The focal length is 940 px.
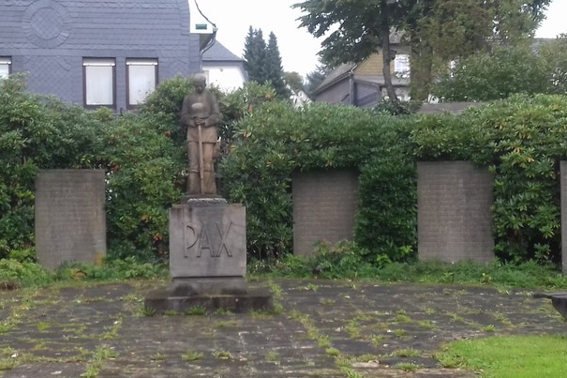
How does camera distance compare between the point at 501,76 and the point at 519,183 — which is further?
the point at 501,76

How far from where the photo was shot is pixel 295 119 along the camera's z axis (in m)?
15.7

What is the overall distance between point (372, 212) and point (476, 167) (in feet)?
5.96

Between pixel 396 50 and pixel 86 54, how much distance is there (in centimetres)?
1534

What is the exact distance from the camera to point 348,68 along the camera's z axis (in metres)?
45.1

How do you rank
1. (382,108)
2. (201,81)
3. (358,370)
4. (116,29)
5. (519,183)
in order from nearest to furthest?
(358,370), (201,81), (519,183), (382,108), (116,29)

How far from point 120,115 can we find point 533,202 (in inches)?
280

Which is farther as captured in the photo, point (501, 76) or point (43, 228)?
point (501, 76)

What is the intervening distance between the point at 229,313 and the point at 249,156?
4959mm

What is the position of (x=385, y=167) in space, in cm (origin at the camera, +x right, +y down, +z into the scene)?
(165, -35, 1528)

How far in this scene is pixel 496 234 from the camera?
49.7 ft

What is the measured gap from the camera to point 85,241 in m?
15.6

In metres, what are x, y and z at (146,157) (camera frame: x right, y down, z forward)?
(-2.33, -0.54, 15.86)

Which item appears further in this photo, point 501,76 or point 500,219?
point 501,76

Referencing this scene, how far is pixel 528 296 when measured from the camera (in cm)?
1262

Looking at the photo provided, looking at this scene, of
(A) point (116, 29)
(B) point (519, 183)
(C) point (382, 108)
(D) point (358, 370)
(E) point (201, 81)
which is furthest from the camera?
(A) point (116, 29)

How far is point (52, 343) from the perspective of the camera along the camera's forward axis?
925 centimetres

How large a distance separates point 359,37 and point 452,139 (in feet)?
45.7

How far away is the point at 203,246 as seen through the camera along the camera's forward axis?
11631 millimetres

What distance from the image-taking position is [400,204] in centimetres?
1542

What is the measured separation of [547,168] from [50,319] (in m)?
7.98

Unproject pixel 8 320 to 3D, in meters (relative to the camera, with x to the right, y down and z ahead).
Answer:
(-3.22, 1.54, 10.86)

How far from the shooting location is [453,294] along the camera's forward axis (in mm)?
12892
